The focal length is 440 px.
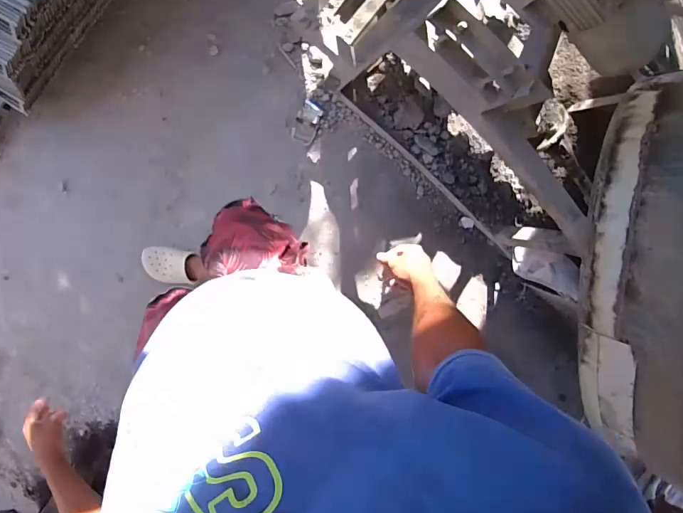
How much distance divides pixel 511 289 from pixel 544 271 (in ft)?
1.067

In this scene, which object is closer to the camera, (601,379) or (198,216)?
(601,379)

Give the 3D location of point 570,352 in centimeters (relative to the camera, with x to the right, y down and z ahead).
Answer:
(97.8, 37.8, 161.8)

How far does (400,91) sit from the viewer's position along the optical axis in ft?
4.488

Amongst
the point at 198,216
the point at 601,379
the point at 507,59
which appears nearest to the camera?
the point at 507,59

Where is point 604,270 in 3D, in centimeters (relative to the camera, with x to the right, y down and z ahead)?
(68.5, 2.9, 97.5)

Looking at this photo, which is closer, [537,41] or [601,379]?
[537,41]

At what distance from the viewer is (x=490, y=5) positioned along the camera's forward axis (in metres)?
1.522

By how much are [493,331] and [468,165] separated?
0.632 metres

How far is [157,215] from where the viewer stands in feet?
4.011

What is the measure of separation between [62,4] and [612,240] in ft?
4.905

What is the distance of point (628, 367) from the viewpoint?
2.943ft

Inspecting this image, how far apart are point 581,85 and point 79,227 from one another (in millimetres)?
1877

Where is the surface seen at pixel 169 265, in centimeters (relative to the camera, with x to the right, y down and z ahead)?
(-49.3, 2.5, 118.8)

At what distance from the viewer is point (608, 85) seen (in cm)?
132.7

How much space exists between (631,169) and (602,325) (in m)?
0.390

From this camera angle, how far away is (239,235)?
0.658m

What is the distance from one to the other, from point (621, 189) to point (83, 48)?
1587 millimetres

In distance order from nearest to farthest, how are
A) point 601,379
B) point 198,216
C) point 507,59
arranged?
point 507,59
point 601,379
point 198,216

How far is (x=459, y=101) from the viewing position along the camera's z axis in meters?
0.924

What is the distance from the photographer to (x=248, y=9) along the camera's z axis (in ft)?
4.100

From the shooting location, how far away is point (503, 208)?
1.487 meters

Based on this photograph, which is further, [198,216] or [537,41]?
[198,216]
